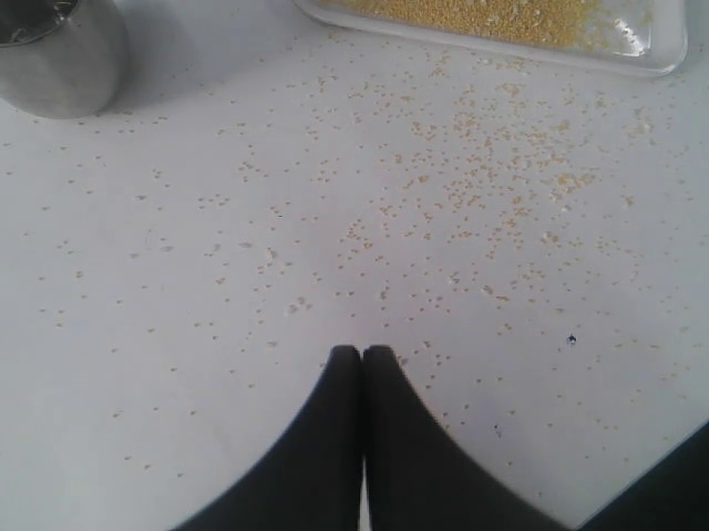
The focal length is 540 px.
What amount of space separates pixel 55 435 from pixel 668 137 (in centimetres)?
38.2

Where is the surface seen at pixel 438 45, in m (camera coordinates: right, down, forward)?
(0.054, -0.124, 0.347)

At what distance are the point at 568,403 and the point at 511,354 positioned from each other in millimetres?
37

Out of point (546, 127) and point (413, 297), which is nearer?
point (413, 297)

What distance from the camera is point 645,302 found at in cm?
31.0

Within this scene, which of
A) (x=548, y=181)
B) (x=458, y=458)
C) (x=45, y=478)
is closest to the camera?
(x=458, y=458)

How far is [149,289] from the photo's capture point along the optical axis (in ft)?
0.929

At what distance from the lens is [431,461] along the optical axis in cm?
7.4

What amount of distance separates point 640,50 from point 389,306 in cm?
24.1

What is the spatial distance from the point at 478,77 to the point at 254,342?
21.1 centimetres

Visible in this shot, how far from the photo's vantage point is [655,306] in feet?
1.017

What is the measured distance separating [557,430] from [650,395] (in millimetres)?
57

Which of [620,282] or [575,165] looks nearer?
[620,282]

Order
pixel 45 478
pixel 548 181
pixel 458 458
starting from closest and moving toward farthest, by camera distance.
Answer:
pixel 458 458 < pixel 45 478 < pixel 548 181

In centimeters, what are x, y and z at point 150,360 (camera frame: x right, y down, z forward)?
(-10.1, 5.9, 27.3)

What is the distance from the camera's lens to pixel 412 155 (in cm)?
32.3

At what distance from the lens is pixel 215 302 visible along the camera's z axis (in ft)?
0.935

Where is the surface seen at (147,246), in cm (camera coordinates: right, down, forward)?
(-10.8, 0.3, 28.9)

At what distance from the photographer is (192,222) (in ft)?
0.970

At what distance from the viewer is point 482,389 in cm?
28.5

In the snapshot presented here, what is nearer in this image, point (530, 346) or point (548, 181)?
point (530, 346)

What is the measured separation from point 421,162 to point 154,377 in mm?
187

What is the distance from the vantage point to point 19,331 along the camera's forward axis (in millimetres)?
270
